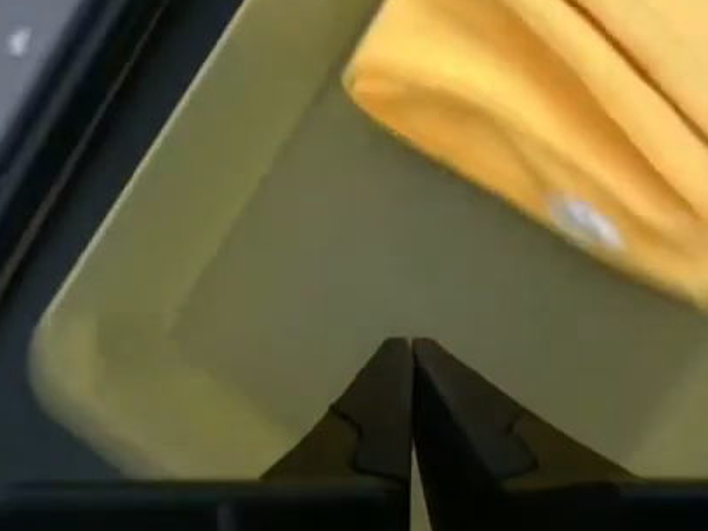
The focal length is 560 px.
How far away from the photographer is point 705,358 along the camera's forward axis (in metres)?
0.187

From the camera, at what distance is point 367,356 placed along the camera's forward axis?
20.6cm

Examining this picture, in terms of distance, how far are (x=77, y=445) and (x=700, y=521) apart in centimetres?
23.9

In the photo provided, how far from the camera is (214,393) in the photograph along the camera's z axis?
0.213m

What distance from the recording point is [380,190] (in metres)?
0.211

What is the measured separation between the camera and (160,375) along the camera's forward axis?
210 mm

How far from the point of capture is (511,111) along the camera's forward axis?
0.540ft

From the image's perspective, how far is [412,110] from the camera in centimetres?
19.0

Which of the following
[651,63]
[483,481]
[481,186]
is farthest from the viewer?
[481,186]

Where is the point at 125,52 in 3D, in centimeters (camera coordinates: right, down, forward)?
(-9.3, -8.7, 22.9)

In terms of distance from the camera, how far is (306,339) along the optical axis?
0.211 meters

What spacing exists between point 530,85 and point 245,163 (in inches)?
4.14

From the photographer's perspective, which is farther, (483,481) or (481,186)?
(481,186)

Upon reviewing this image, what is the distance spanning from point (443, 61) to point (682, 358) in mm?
128

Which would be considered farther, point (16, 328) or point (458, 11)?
point (16, 328)

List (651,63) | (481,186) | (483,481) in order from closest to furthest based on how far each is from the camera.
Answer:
(483,481) → (651,63) → (481,186)

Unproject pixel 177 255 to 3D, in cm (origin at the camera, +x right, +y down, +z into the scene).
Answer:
(-6.7, -0.4, 21.4)

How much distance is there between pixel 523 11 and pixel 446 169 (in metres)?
0.060

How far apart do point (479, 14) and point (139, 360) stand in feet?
0.554

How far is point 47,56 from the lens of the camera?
228mm

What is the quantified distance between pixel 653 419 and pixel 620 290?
0.045 metres

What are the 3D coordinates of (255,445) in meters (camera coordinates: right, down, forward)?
(-0.035, 0.065, 0.203)

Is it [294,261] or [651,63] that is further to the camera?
[294,261]
